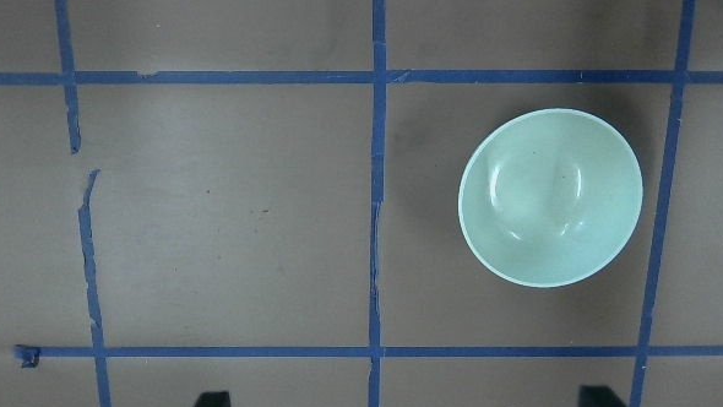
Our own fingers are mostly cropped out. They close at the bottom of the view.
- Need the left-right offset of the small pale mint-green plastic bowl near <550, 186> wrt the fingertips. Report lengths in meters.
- right: 0.142 meters
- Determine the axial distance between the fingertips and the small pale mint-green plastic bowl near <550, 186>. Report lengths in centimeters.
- 30.8 centimeters
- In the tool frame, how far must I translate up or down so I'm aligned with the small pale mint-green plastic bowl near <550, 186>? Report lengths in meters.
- up: 0.031 meters
